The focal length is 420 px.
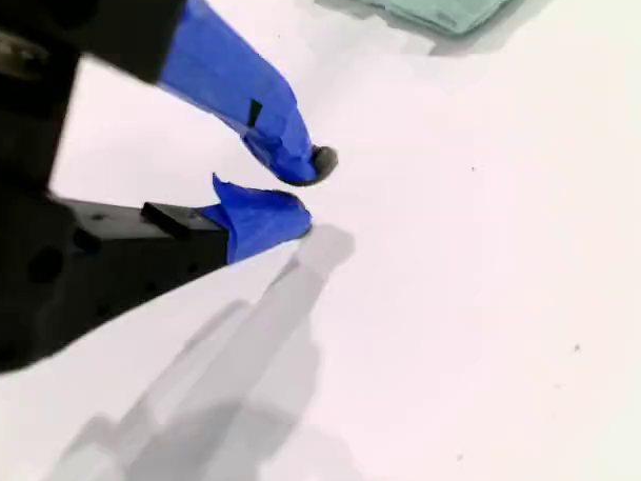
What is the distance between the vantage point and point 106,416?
14.4cm

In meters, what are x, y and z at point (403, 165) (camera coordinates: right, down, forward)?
(0.030, -0.027, 0.148)

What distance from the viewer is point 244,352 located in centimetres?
13.8

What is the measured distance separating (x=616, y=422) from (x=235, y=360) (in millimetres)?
107

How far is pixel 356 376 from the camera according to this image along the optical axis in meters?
0.12

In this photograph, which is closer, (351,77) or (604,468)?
(604,468)

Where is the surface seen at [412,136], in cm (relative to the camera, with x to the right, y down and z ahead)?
(3.4, -3.8, 15.2)

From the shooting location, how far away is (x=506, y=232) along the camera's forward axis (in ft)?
0.41

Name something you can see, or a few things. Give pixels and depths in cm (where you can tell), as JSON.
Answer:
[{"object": "pale mint tshirt", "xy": [447, 2]}, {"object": "white table", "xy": [492, 302], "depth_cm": 11.6}]

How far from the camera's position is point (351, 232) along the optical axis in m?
0.14

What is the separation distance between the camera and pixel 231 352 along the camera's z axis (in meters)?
0.14

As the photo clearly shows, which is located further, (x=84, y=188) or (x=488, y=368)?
(x=84, y=188)

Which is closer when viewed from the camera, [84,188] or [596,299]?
[596,299]

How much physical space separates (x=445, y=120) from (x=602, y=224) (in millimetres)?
62

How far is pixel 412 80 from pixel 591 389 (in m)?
0.12

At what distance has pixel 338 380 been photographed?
0.403ft

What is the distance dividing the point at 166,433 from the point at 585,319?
129mm

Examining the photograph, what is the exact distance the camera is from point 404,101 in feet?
0.52
